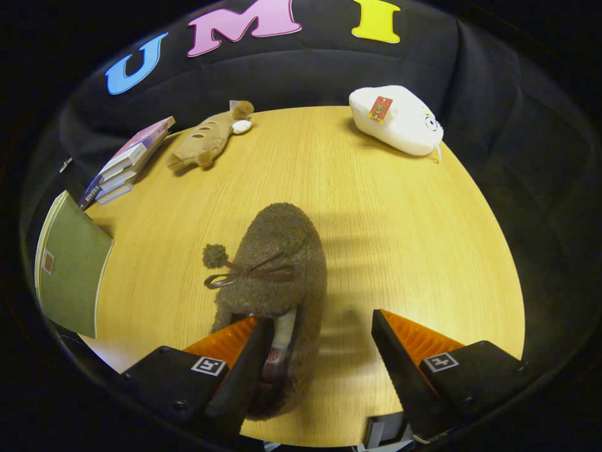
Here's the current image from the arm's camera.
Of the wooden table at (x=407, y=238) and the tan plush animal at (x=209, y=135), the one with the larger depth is the tan plush animal.
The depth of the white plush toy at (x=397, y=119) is 261 mm.
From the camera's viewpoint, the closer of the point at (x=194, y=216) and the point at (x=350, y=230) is the point at (x=350, y=230).
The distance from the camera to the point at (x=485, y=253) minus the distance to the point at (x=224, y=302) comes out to 55 mm.
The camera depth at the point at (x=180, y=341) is 184 mm.
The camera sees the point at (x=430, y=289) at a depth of 185 mm.
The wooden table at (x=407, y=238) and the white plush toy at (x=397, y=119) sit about 220 mm from each other.
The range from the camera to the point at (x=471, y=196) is 252 mm.
